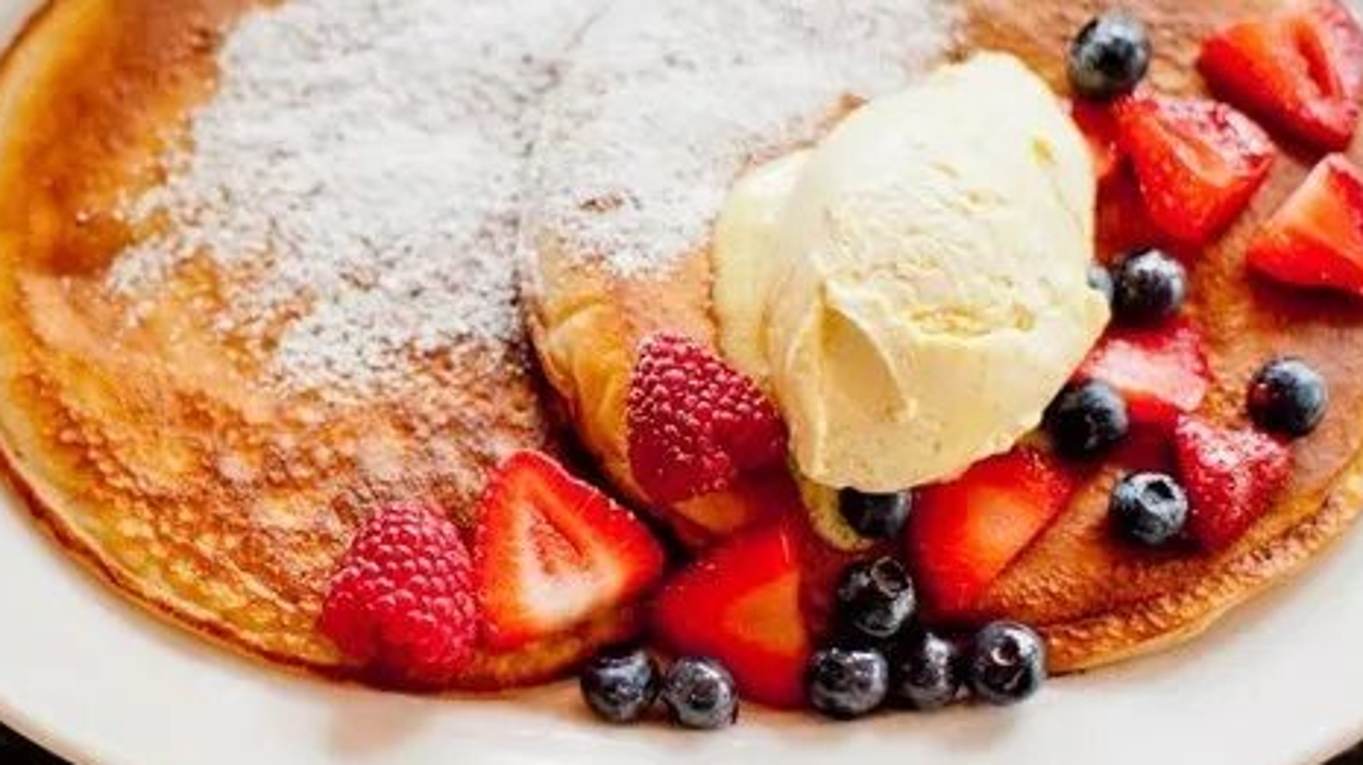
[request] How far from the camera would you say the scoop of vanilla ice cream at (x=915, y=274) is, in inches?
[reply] It's about 27.5 inches away.
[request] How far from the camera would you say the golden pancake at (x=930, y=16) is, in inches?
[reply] It's about 29.7 inches away.
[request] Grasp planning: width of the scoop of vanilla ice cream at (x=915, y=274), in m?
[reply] Something like 0.063 meters.
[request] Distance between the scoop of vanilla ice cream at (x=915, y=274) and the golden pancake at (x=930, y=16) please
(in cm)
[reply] It comes to 7.3 centimeters.
